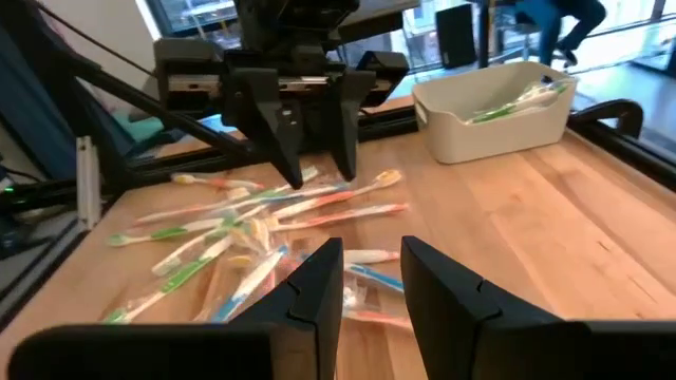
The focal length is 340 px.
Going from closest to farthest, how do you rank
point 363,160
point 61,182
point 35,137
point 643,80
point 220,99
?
point 220,99 < point 363,160 < point 61,182 < point 35,137 < point 643,80

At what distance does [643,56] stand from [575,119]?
3.321m

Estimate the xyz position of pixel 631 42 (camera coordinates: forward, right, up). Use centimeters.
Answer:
(309.7, 263.2, 135.8)

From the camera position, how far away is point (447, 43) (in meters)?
3.226

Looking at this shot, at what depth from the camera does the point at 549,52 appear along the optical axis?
273.0cm

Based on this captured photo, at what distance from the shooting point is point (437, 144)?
467mm

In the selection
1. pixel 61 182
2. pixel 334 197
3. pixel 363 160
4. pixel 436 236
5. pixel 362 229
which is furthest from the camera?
pixel 61 182

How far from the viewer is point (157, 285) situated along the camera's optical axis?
1.228 ft

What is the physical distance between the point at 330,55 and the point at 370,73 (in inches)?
1.28

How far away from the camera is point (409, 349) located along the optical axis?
0.263m

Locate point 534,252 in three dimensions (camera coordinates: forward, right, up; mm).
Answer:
(319, 179, -59)

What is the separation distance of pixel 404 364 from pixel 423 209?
191 millimetres

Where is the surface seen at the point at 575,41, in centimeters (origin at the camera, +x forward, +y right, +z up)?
(272.2, 186.2, 120.2)

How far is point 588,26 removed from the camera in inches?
101.97

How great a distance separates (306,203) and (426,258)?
0.363 meters

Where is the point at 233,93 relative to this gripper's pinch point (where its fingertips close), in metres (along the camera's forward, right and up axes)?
(0.107, -0.081, 0.080)

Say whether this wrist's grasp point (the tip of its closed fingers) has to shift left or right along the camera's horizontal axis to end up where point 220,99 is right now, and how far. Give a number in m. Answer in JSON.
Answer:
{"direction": "left", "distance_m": 0.095}

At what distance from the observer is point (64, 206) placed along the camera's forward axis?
611 mm

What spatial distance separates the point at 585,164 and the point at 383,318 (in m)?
0.324

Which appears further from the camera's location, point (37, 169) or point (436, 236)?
point (37, 169)

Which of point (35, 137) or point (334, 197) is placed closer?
point (334, 197)

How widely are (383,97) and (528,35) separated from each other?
3.259 metres

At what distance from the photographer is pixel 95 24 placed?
298.6cm

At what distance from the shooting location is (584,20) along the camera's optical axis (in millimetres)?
2555

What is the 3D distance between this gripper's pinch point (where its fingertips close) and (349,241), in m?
0.275

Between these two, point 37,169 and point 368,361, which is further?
point 37,169

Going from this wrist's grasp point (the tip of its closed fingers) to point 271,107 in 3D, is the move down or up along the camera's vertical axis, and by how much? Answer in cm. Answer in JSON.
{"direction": "up", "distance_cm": 7.1}
